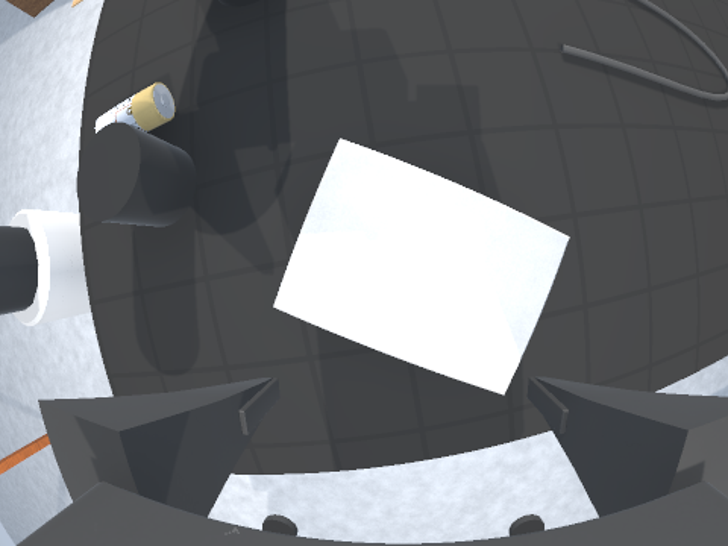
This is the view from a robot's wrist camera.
- Quick one: depth of the spot at pixel <55, 190>?
Options: 44.0 inches | 26.9 inches | 16.5 inches | 10.1 inches
- 44.0 inches
- What's the distance to the cylinder at <134, 178> from the camera position?
Options: 3.5 inches | 5.2 inches | 1.6 inches | 2.4 inches
- 5.2 inches
- How far is the battery at <143, 109> from me, looking through this camera?
Options: 28.1 inches | 6.3 inches | 13.3 inches | 3.0 inches
- 6.3 inches
